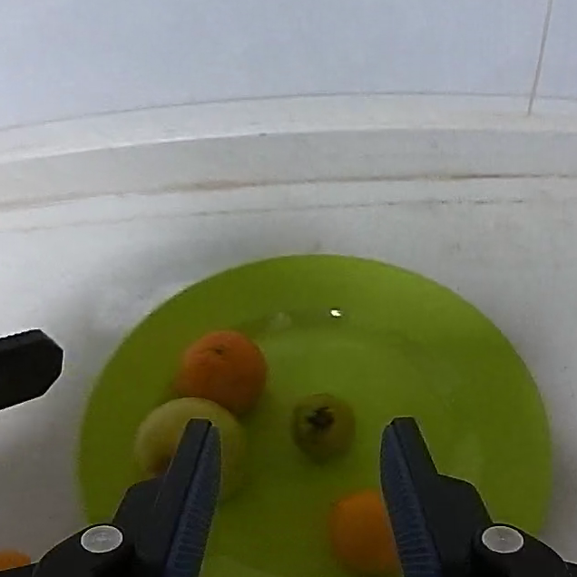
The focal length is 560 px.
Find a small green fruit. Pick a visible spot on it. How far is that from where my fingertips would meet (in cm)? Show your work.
Where the fingertips would meet: at (305, 437), depth ≈ 12.9 cm
Small green fruit: at (325, 422), depth ≈ 24.2 cm
Ahead = object depth − fingertip depth = 24.2 − 12.9 = 11.3 cm
Right of the fingertips ≈ 1.0 cm
Down from the fingertips ≈ 2.5 cm
Distance = √(ahead² + right² + down²) = √(11.3² + 1.0² + 2.5²) = 11.6 cm
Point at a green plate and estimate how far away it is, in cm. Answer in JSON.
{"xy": [380, 337], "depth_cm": 29.7}
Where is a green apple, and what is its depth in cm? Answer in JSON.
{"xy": [163, 426], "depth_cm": 21.3}
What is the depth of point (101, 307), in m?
0.33
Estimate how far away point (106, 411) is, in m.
0.25
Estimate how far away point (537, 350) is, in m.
0.29
